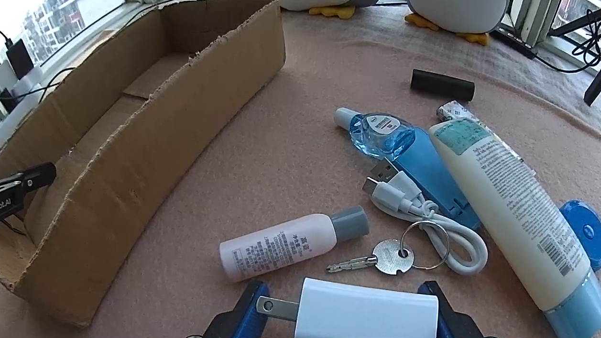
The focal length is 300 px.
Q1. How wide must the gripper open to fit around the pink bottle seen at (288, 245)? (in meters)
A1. 0.019 m

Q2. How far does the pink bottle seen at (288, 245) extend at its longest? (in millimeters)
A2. 71 mm

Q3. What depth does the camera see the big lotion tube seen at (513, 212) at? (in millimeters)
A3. 123 mm

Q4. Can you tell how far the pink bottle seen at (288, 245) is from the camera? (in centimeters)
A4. 12.9 cm

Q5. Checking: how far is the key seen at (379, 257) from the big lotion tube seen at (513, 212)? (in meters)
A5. 0.070 m

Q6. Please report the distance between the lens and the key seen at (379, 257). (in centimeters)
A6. 14.3 cm

